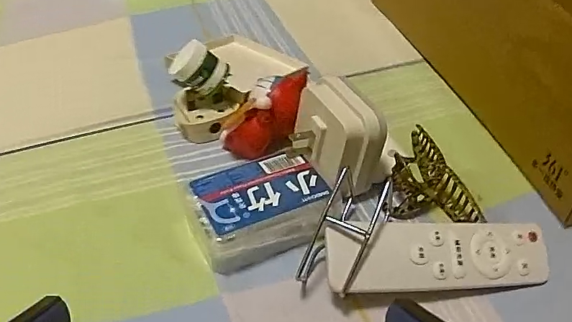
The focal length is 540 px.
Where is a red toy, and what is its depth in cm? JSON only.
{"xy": [268, 117], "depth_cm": 36.5}
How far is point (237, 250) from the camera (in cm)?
30.4
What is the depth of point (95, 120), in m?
0.422
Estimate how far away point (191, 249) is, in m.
0.327
